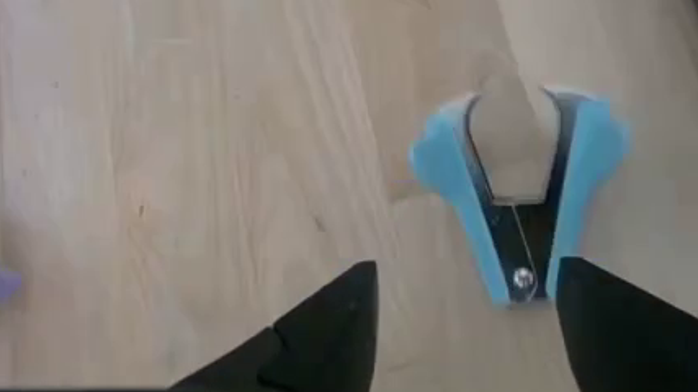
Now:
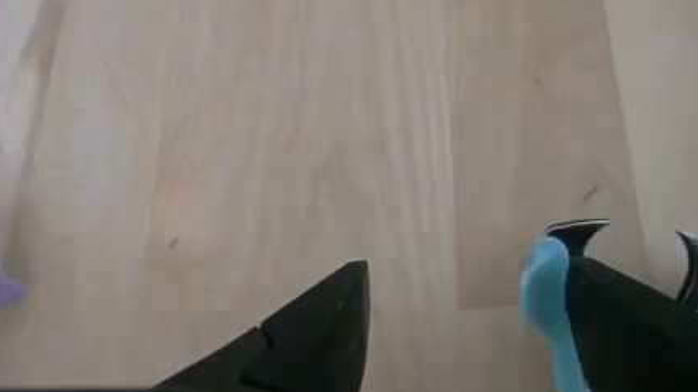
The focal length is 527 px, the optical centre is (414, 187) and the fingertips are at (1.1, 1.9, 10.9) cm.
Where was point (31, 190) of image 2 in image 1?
[9, 195]
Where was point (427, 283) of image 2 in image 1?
[358, 189]
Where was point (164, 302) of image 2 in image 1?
[145, 262]
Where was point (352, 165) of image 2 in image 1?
[278, 108]
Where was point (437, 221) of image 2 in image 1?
[358, 136]
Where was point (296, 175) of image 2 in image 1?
[233, 128]
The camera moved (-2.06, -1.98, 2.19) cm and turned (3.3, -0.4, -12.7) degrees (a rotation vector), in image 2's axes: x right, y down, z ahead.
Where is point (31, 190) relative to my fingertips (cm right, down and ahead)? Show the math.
In image 1: (9, 195)
Lens distortion: small
Corrected for the turn = (9, 195) rotated by (-3.3, 0.4, 12.7) degrees = (20, 137)
Parallax in y = 137 - 190 = -53 px
Pixels from centre = 137 - 187 = -50 px
Depth = (focal length * move down - pixels from centre * move ahead) / parallax = (527 * (-1.98) - (-50) * 2.19) / (-53) = (-1043.46 - (-109.5)) / (-53) = -933.96 / (-53) = 17.6 cm
Right of the camera ~ -13.0 cm
Down from the camera ~ 0.1 cm
Offset = (right, down, depth) - fingertips = (-13.0, 0.1, 17.6) - (1.1, 1.9, 10.9) = (-14.1, -1.8, 6.7) cm
Would closing now pinch that exact spot? no
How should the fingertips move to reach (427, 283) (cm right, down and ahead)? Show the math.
In image 1: (358, 189)
Lens distortion: small
Corrected for the turn = (358, 189) rotated by (-3.3, 0.4, 12.7) degrees = (359, 207)
Parallax in y = 207 - 283 = -76 px
Pixels from centre = 207 - 187 = 20 px
Depth = (focal length * move down - pixels from centre * move ahead) / parallax = (527 * (-1.98) - 20 * 2.19) / (-76) = (-1043.46 - 43.8) / (-76) = -1087.26 / (-76) = 14.3 cm
Right of the camera = (x - centre x) * depth / focal length = (427 - 414) * 14.3 / 527 = 0.4 cm
Down from the camera = (y - centre y) * depth / focal length = (283 - 187) * 14.3 / 527 = 2.6 cm
Offset = (right, down, depth) - fingertips = (0.4, 2.6, 14.3) - (1.1, 1.9, 10.9) = (-0.7, 0.7, 3.4) cm
Would closing now pinch that exact spot? no
